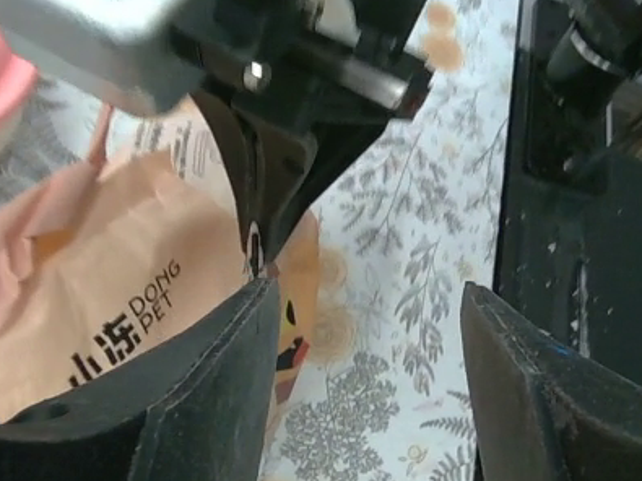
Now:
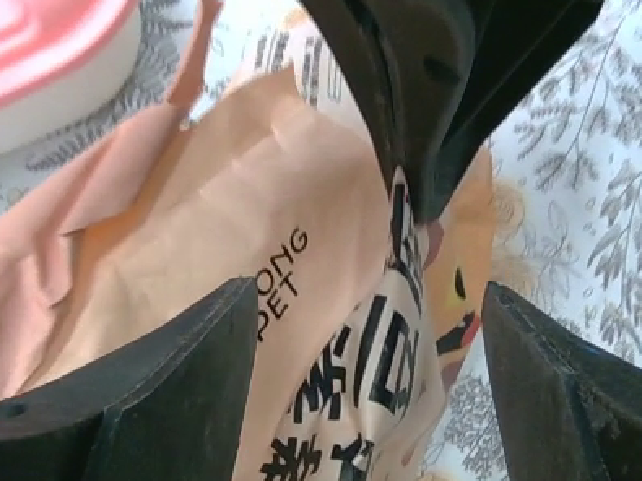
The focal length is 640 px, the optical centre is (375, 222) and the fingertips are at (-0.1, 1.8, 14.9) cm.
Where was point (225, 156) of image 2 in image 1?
[124, 205]
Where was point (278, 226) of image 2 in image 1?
[160, 256]
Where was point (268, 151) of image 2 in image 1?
[153, 205]
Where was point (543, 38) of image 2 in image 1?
[352, 142]
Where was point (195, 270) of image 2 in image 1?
[106, 277]
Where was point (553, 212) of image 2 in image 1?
[369, 272]
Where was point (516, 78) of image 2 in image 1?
[333, 167]
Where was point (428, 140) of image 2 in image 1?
[277, 206]
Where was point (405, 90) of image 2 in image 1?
[267, 175]
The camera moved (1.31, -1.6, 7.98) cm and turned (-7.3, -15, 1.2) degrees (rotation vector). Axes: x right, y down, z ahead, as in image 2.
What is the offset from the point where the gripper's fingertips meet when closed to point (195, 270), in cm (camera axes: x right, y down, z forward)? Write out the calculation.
Same point in image 1: (106, 277)
Lens distortion: small
Without the rotation = (106, 277) rotated by (7.3, 15, -1.2) degrees = (288, 197)
Parallax in x = 288 - 195 = 93 px
Pixels from centre = 288 - 375 = -87 px
Depth = (focal length · move right - pixels from centre · move ahead) / parallax = (640 · 1.31 - (-87) · 7.98) / 93 = (838.4 - (-694.26)) / 93 = 1532.66 / 93 = 16.5 cm
Right of the camera = (x - centre x) · depth / focal length = (195 - 375) · 16.5 / 640 = -4.6 cm
Down from the camera = (y - centre y) · depth / focal length = (270 - 222) · 16.5 / 640 = 1.2 cm
From the fingertips = (right, down, depth) - fingertips = (-4.6, 1.2, 16.5) - (-0.1, 1.8, 14.9) = (-4.5, -0.6, 1.6) cm
Would the fingertips close on that exact spot? maybe
